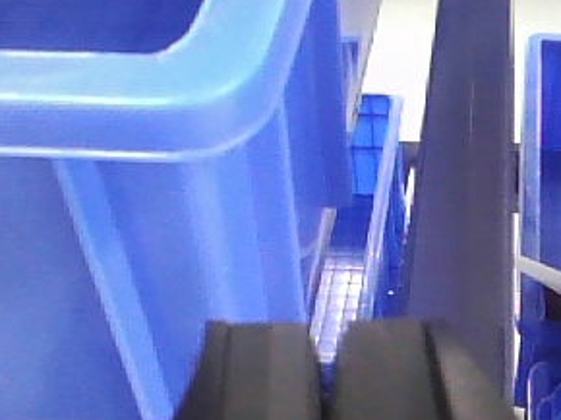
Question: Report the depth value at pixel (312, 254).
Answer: 33.1 centimeters.

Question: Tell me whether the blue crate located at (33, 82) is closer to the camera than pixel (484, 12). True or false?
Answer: True.

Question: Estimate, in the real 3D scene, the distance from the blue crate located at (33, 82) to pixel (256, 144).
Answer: 5.5 centimeters.

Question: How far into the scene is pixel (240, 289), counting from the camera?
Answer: 24.3 centimeters.

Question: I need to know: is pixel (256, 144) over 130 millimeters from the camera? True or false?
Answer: True.

